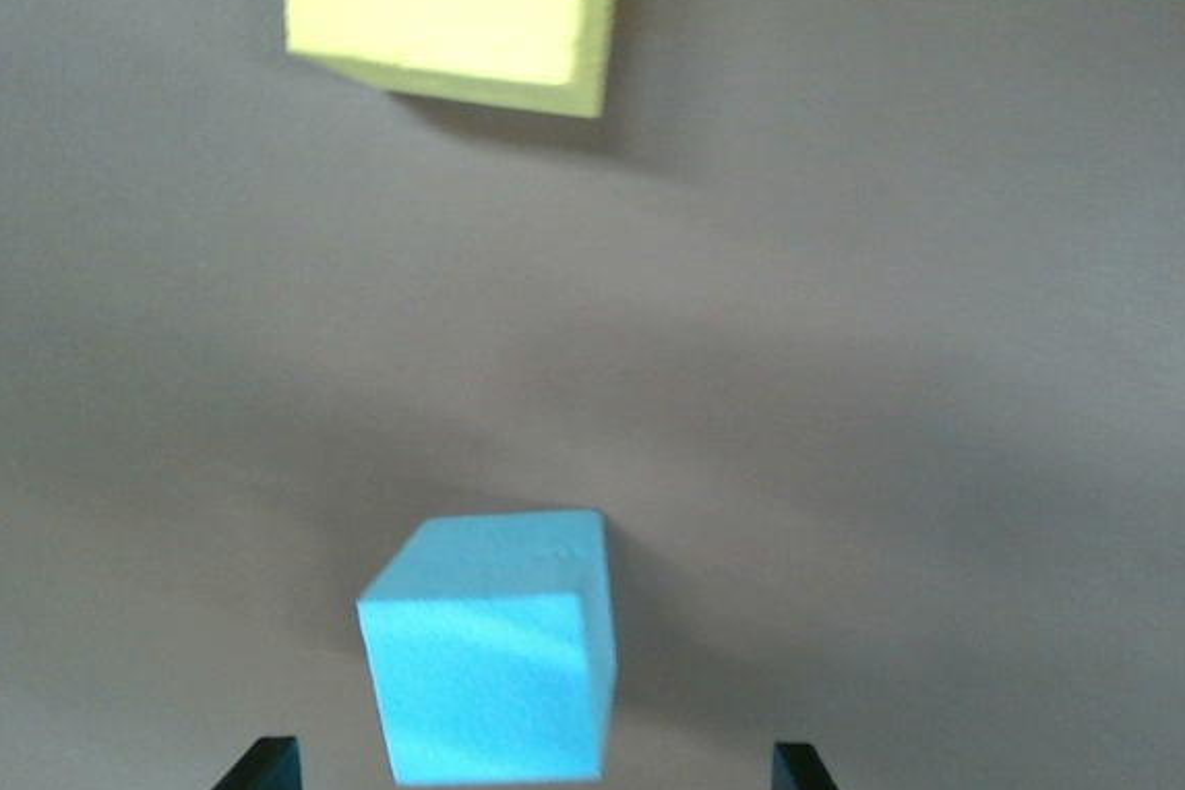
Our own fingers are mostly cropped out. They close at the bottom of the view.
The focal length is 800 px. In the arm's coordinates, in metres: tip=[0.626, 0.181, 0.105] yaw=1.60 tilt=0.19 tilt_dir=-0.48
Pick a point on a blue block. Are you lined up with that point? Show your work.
Blue block: at (489, 625)
Spot straight below the gripper: (569, 649)
Gap right in the picture ≈ -0.021 m
Gap up in the picture ≈ 0.007 m
Picture right, in the arm's axes = (cos(yaw), sin(yaw)) = (cos(1.60), sin(1.60)) = (-0.029, 1.000)
Picture up, in the arm's axes = (-sin(yaw), cos(yaw)) = (-1.000, -0.029)
Move = gap right · picture right + gap up · picture up = -0.021 · (-0.029, 1.000) + 0.007 · (-1.000, -0.029) = (-0.006, -0.021) m
New position = tip + move = (0.626, 0.181) + (-0.006, -0.021) = (0.620, 0.160) m
Length of the move = √((-0.006)² + (-0.021)²) = 0.022 m
Lined up (within 0.02 m)? 0.022 ≥ 0.02, so no
